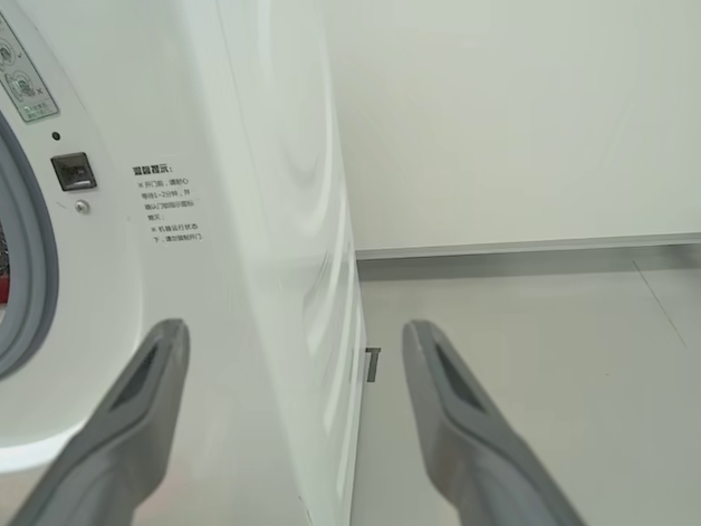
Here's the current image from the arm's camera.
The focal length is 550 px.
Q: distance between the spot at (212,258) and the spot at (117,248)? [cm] 6.3 centimetres.
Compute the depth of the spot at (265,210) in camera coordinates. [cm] 34.1 centimetres.
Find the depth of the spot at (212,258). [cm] 29.5 centimetres.
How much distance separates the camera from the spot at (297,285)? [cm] 41.6 centimetres.
